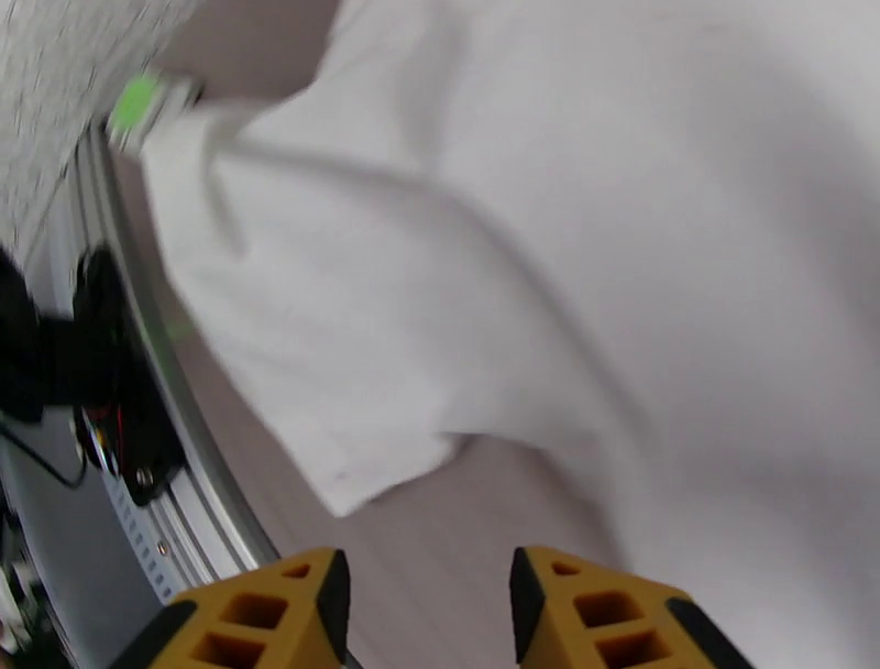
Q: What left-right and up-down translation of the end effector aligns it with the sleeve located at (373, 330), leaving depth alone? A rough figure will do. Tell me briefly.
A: I'd say 0.03 m left and 0.00 m up.
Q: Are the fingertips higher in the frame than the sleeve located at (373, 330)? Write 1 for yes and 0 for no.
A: 0.
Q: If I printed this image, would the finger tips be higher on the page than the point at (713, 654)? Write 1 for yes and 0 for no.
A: 1.
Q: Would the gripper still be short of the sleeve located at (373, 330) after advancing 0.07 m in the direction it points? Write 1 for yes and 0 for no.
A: 1
